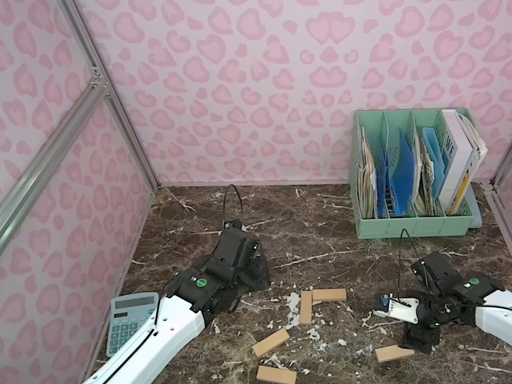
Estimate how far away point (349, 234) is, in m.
1.10
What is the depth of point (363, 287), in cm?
98.8
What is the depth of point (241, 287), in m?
0.63
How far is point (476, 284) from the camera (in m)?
0.60
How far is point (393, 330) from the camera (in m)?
0.91
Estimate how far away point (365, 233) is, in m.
1.07
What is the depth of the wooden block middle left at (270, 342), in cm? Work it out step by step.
Opposite edges: (254, 352), (287, 332)
Physical size ≈ 9.2 cm
Size in pixels = sqrt((287 - 254)^2 + (352 - 332)^2) = 39 px
Focal length ≈ 360 px
Distance from the camera = focal length * physical size / size in pixels = 360 * 9.2 / 39 = 84.9 cm
